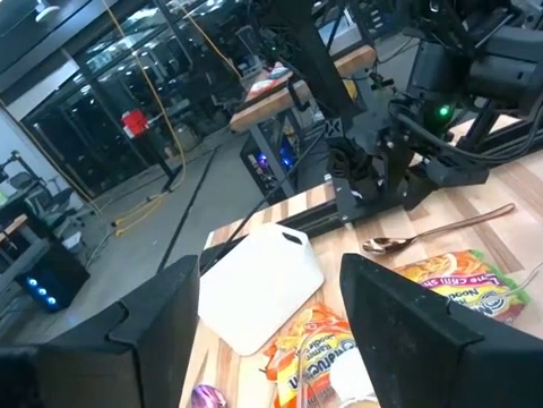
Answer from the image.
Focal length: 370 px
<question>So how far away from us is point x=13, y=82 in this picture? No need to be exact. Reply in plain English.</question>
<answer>The depth is 444 cm.</answer>
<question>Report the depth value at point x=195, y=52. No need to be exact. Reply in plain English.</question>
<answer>Approximately 446 cm.</answer>
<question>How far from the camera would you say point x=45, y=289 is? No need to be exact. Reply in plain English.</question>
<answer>About 316 cm.</answer>
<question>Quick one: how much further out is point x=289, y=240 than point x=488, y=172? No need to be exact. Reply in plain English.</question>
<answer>24 cm, approximately.</answer>
